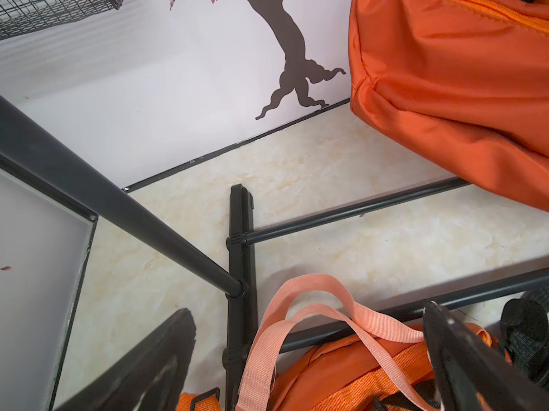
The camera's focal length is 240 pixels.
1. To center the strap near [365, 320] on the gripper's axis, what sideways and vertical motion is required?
6.6 cm right, 15.1 cm down
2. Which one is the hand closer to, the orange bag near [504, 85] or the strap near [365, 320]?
the strap
